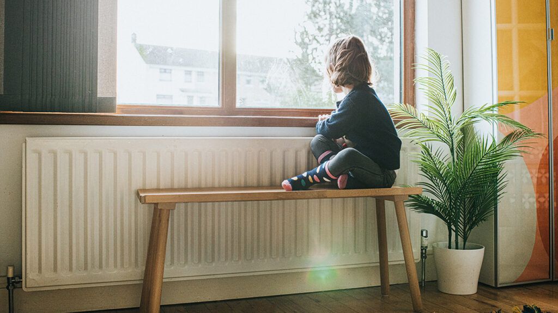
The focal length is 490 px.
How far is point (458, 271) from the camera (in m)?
2.48
